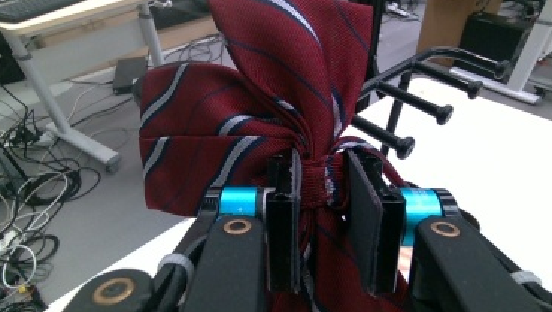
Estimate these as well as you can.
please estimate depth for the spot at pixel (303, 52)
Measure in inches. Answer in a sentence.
The depth of the spot at pixel (303, 52) is 3.5 in.
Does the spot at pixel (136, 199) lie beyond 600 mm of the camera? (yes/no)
Yes
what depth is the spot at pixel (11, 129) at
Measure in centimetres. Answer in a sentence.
The spot at pixel (11, 129) appears at a camera distance of 162.3 cm.
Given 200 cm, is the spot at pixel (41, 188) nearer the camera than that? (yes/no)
Yes
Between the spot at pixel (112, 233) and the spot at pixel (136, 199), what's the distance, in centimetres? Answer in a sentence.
From the spot at pixel (112, 233) to the spot at pixel (136, 199) it is 17.0 cm.
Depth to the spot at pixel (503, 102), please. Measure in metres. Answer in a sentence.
The camera is separated from the spot at pixel (503, 102) by 1.704 m.
